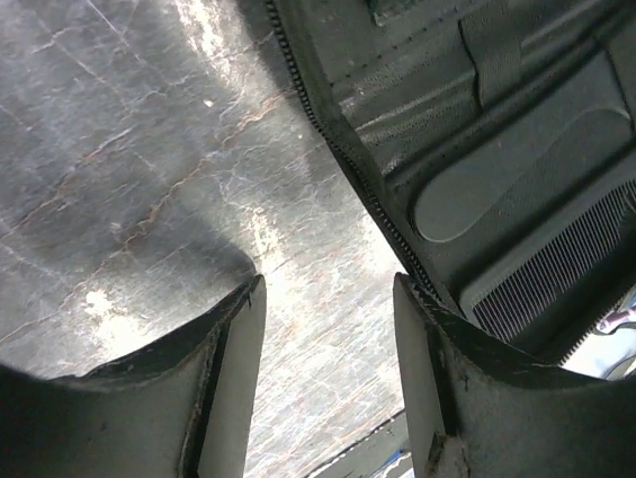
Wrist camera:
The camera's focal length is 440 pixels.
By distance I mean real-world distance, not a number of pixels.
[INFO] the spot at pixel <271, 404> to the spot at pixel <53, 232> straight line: 0.134 meters
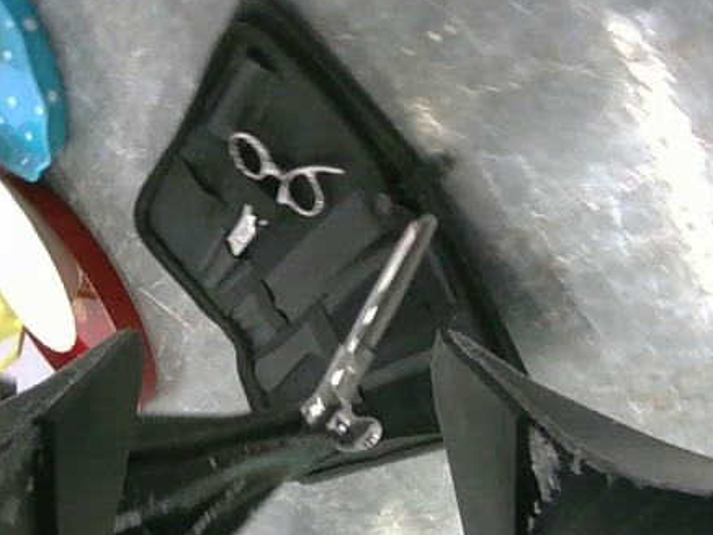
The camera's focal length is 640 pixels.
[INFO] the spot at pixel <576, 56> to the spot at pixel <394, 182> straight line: 0.086 meters
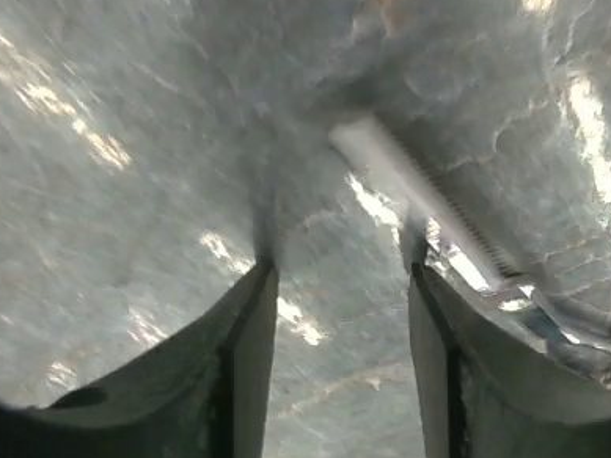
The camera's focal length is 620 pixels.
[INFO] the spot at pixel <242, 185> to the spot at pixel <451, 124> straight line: 0.045 meters
